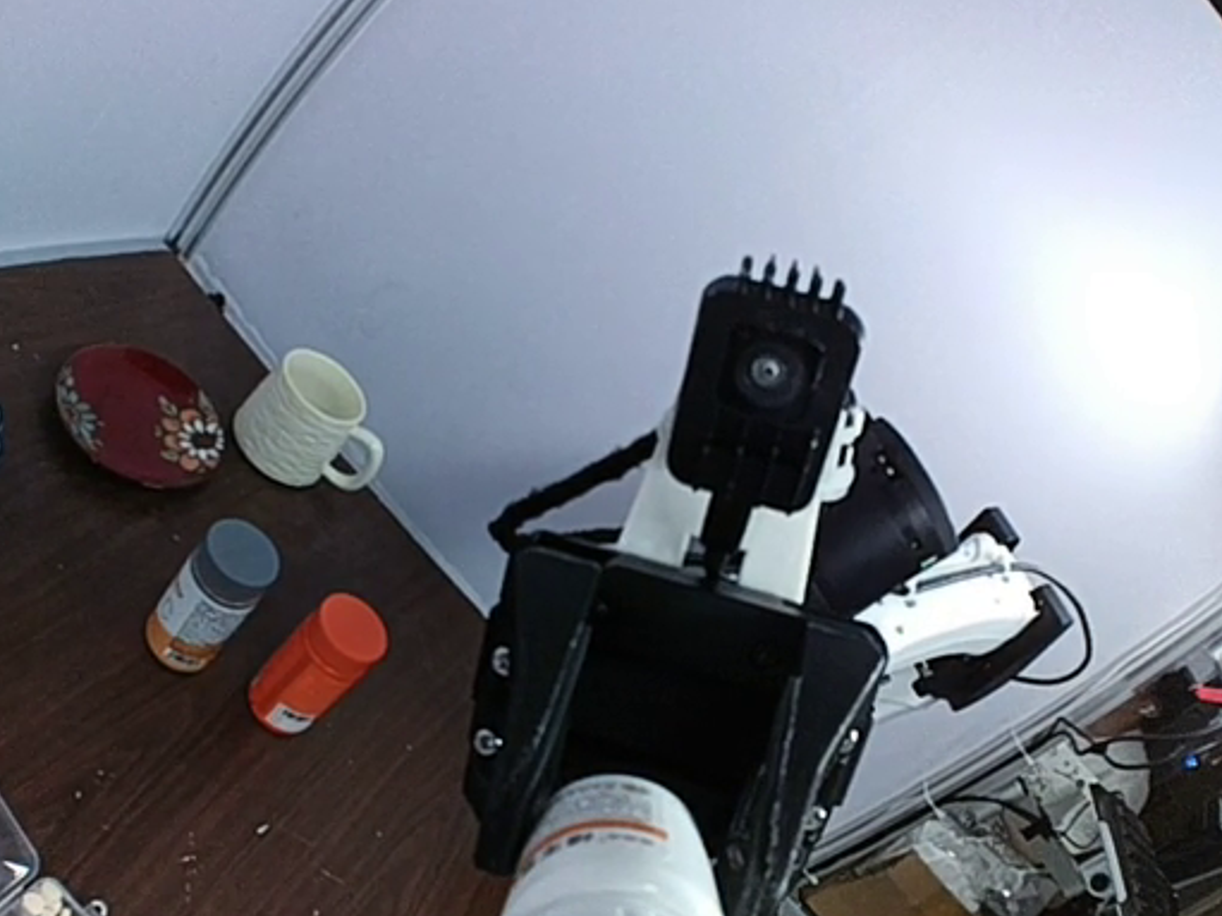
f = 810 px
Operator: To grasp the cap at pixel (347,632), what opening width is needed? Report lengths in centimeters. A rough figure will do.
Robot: Around 5 centimeters.
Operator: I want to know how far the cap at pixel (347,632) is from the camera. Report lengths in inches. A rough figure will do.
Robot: Around 19 inches.
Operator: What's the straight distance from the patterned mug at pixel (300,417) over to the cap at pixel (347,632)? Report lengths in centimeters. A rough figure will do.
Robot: Around 25 centimeters.
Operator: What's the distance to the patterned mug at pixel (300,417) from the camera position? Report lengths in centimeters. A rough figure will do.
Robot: Around 64 centimeters.
